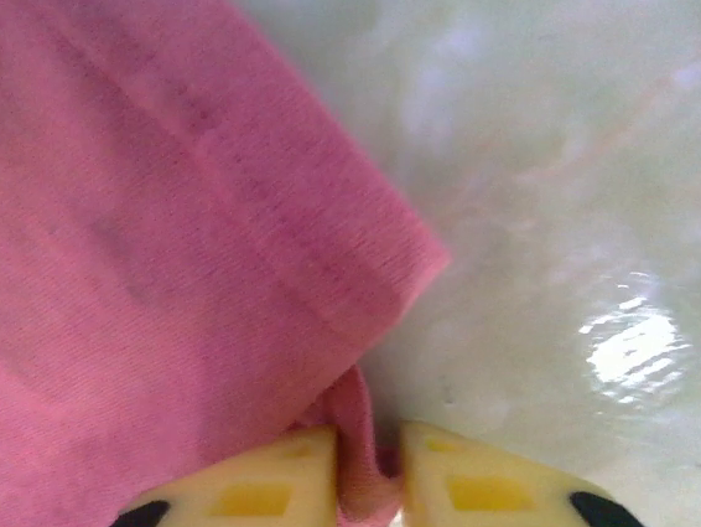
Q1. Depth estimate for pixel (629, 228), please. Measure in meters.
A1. Close to 0.077 meters.

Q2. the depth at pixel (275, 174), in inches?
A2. It's about 3.1 inches away.

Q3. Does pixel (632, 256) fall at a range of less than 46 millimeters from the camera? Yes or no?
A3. No

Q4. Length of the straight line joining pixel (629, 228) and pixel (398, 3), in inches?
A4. Around 2.0 inches.

